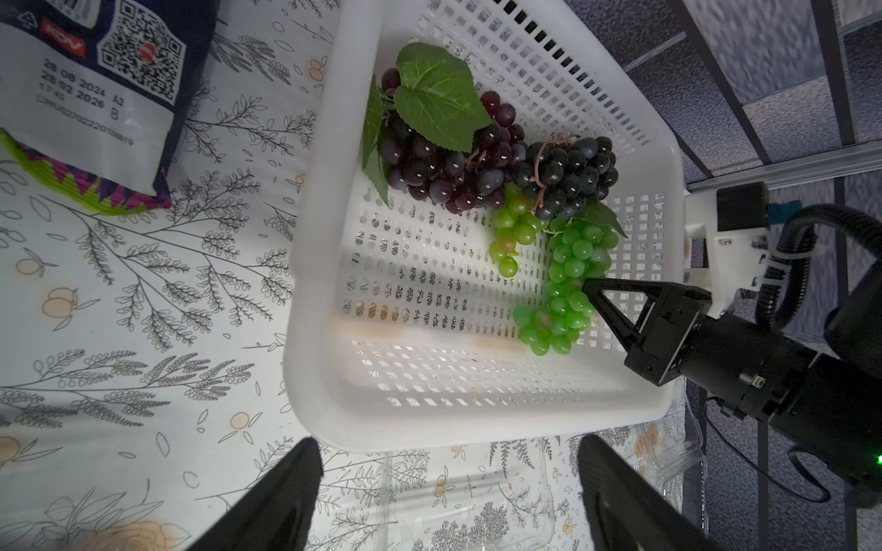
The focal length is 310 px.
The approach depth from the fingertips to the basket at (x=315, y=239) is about 48 millimetres.
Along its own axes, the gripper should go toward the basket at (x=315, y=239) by 49 millimetres left and 46 millimetres up.
